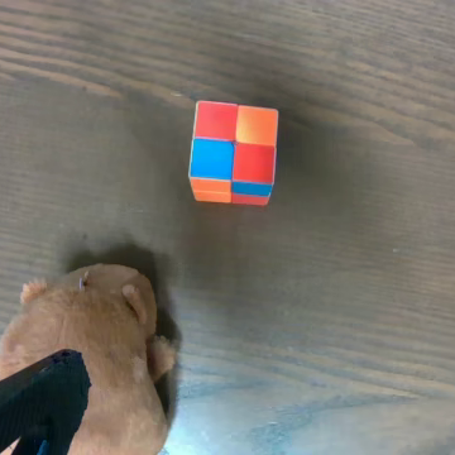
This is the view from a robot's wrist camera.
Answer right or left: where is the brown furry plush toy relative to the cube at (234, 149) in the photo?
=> Left.
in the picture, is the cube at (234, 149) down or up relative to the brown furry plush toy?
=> Up.
